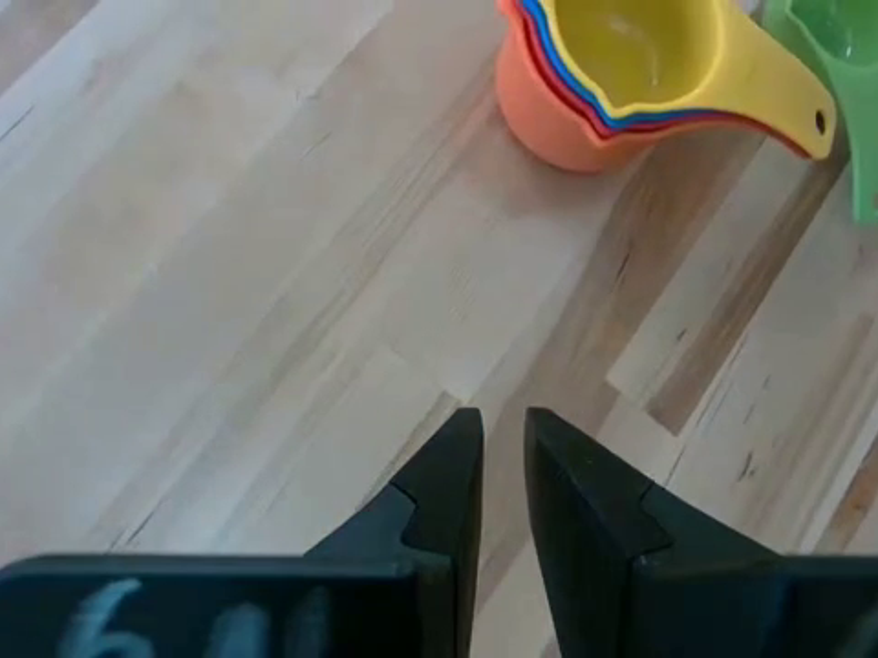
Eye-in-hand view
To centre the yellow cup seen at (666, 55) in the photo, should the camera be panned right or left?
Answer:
Right.
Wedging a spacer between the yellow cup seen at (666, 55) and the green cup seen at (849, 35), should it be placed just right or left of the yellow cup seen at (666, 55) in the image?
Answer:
Right.
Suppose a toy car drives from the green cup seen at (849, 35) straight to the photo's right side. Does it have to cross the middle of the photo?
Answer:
No.
